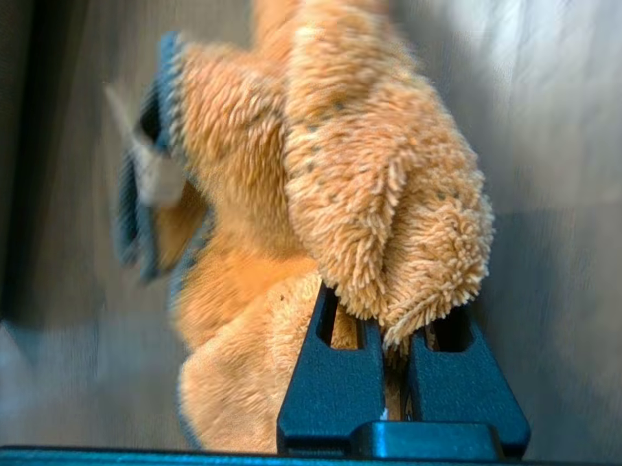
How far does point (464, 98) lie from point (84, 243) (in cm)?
26.1

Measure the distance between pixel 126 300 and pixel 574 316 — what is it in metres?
0.235

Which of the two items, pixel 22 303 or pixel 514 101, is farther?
pixel 22 303

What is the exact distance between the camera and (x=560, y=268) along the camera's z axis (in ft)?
0.315

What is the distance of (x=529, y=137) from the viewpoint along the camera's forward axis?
0.098 m

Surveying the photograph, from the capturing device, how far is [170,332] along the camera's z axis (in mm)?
225

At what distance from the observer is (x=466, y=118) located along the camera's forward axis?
110 mm

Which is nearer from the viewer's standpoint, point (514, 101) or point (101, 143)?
point (514, 101)

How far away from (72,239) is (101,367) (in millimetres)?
89

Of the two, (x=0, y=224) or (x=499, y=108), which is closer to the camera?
(x=499, y=108)

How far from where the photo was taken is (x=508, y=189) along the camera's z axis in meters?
0.102

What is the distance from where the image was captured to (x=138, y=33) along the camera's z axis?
0.687 ft

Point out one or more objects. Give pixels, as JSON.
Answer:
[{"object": "cloth", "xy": [353, 181]}]

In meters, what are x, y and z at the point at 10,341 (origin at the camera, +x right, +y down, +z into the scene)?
(-0.296, 0.107, 0.434)

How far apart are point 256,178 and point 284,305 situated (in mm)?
36

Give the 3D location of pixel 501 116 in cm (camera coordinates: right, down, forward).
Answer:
(5.0, -3.0, 10.4)

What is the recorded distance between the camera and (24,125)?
327 millimetres

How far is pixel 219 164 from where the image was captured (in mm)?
120
